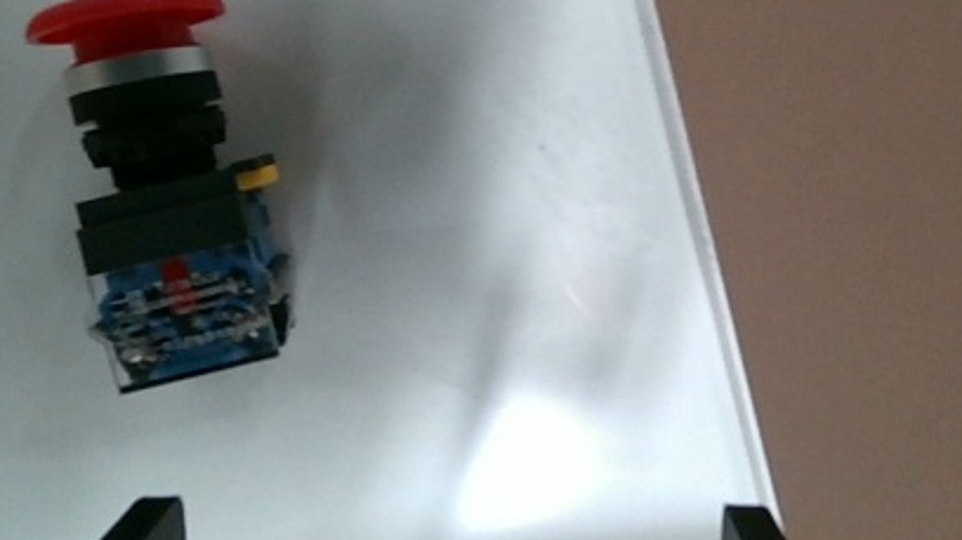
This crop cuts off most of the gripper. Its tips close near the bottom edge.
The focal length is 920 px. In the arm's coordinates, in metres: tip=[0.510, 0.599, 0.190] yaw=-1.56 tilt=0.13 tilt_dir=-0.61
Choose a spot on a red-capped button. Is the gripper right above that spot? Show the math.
Red-capped button: pixel (152, 180)
Spot straight below the gripper: (458, 441)
Error right in the image ≈ -0.060 m
Error up in the image ≈ 0.064 m
Image right, in the arm's axes = (cos(yaw), sin(yaw)) = (cos(-1.56), sin(-1.56)) = (0.011, -1.000)
Image up, in the arm's axes = (-sin(yaw), cos(yaw)) = (1.000, 0.011)
Move = error right × image right + error up × image up = -0.060 × (0.011, -1.000) + 0.064 × (1.000, 0.011) = (0.063, 0.061) m
Goal = tip + move = (0.510, 0.599) + (0.063, 0.061) = (0.573, 0.660) m
Distance to move = √(0.063² + 0.061²) = 0.088 m
Lined up (within 0.02 m)? 0.088 ≥ 0.02, so no
